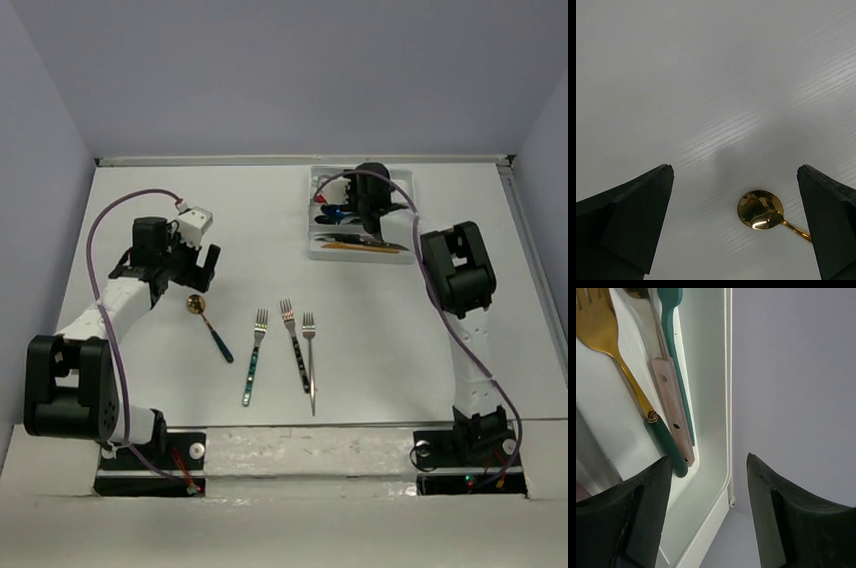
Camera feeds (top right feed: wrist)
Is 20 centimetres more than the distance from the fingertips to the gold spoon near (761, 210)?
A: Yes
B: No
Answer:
A: Yes
